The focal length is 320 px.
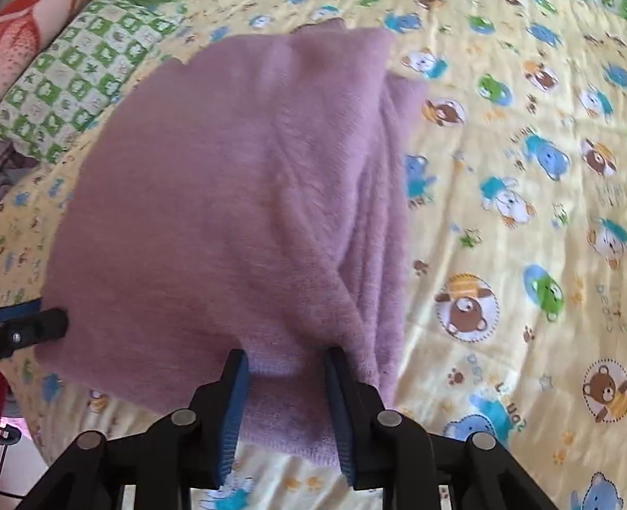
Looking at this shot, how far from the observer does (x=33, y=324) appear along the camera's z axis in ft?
0.354

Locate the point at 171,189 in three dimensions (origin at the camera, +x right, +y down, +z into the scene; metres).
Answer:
(-0.068, -0.033, 0.142)

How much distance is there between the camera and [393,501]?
0.159ft

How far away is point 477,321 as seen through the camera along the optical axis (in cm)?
13.4

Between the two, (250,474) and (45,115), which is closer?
(250,474)

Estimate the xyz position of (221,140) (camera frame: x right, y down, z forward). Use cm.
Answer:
(-4.5, -5.8, 14.9)

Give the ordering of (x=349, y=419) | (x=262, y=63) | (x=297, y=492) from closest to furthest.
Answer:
(x=349, y=419) → (x=297, y=492) → (x=262, y=63)

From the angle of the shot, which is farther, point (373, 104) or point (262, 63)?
point (262, 63)

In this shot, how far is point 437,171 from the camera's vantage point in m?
0.172

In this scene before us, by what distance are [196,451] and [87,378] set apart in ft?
0.364

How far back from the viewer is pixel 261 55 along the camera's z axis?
178 millimetres

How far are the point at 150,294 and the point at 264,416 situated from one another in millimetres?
72

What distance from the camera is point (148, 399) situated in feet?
0.388

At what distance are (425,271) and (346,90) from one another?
3.79 inches

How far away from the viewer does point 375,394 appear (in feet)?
0.289

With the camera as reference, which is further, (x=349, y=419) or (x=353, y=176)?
(x=353, y=176)

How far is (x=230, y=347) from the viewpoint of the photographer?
118mm

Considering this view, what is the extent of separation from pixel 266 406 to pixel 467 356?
91mm

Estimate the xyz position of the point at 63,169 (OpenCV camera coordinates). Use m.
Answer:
(-0.366, -0.136, 0.356)

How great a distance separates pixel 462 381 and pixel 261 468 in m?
0.101

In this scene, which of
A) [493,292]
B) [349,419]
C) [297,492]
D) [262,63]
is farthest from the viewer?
[262,63]

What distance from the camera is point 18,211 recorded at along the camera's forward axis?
0.358 metres

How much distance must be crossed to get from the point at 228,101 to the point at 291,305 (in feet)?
0.406
